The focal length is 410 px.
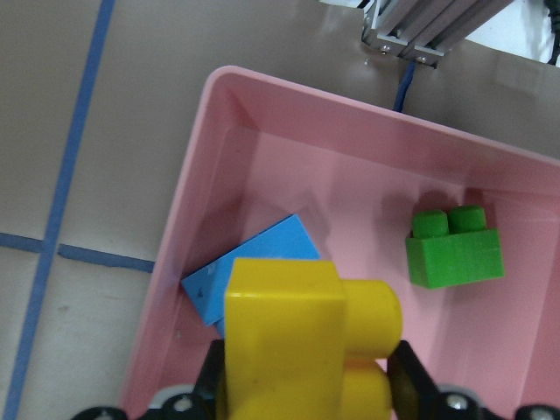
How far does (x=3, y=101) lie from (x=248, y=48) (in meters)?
0.191

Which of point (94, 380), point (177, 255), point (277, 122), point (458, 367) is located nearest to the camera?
point (177, 255)

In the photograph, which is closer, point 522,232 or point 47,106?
point 47,106

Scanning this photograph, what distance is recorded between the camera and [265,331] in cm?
12.1

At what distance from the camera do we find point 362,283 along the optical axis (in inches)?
5.51

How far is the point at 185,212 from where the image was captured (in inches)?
9.74

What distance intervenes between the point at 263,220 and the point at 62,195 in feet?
0.510

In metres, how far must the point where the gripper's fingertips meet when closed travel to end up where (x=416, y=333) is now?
0.213

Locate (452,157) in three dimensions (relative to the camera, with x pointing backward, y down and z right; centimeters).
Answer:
(-27.7, -3.7, 11.6)

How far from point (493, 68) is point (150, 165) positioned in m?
0.300

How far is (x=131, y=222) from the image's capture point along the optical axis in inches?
12.47

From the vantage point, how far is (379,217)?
0.338 metres

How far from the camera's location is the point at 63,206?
311mm

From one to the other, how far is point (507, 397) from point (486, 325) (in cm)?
6.6

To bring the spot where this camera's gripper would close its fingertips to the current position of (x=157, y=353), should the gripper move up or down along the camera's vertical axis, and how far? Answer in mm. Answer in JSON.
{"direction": "down", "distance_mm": 43}

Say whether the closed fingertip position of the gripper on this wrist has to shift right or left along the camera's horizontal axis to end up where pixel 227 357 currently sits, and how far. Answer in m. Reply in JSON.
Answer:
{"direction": "left", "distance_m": 0.029}

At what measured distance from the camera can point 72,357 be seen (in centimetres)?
31.2

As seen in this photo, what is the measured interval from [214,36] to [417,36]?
15.6 cm

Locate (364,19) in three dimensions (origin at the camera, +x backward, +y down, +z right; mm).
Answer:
(-332, -157, 67)

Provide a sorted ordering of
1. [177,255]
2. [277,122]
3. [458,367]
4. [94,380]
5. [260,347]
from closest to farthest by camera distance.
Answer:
[260,347], [177,255], [277,122], [94,380], [458,367]

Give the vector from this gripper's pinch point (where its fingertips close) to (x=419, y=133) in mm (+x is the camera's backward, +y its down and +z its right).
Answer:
(-84, -104, 70)

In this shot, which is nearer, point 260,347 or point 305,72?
point 260,347

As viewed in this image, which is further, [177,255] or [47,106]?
[47,106]

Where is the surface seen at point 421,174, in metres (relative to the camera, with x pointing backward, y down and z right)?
(-0.340, -0.031, 0.117)

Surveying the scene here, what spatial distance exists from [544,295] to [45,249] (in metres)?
0.415

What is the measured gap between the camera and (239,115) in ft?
0.974

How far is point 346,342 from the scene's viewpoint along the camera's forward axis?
13.0 centimetres
